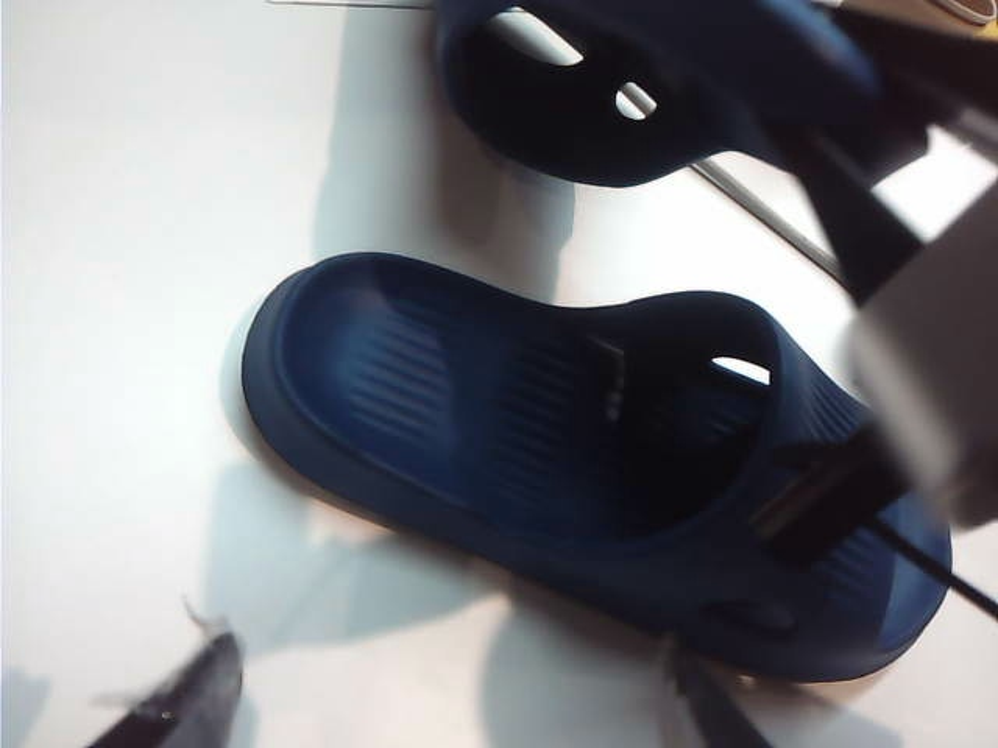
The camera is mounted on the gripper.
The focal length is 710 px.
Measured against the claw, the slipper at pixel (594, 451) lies right.
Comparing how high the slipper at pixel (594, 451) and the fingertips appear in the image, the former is higher.
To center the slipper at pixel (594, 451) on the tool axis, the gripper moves 0.037 m right and 0.067 m down.
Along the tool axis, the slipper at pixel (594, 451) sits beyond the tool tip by 0.143 m.
